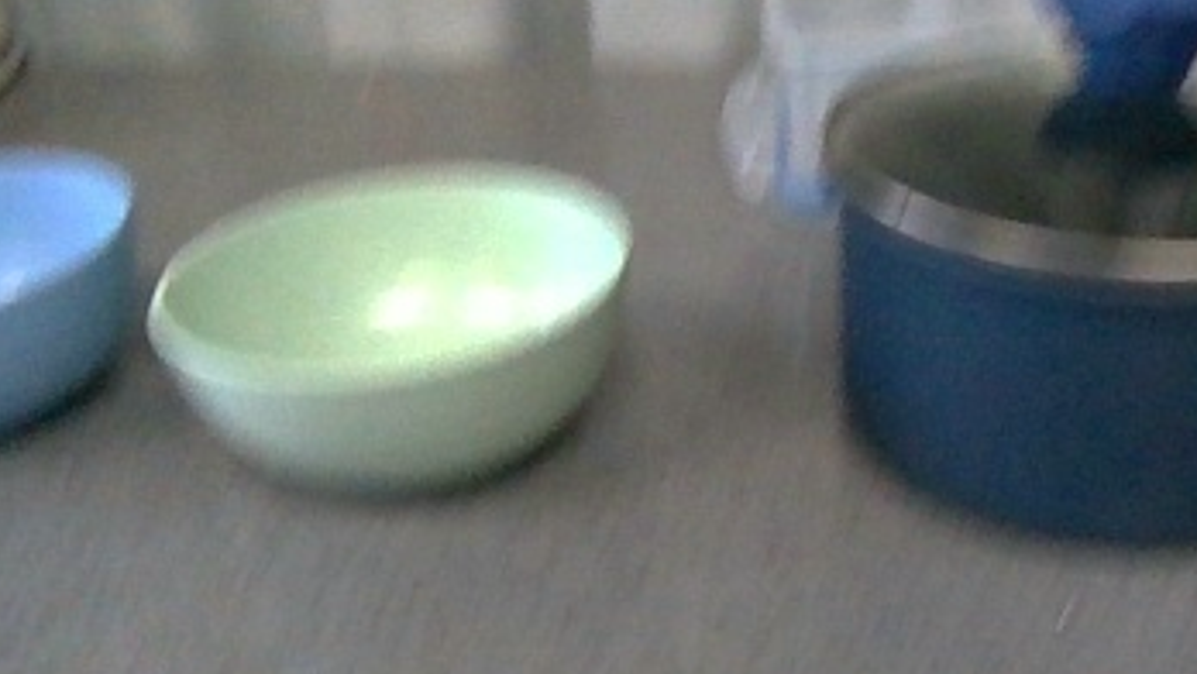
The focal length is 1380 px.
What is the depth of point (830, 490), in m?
0.37
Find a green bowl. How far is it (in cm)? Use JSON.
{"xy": [404, 324], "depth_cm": 45.1}
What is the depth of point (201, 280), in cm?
39.5
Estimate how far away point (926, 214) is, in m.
0.34
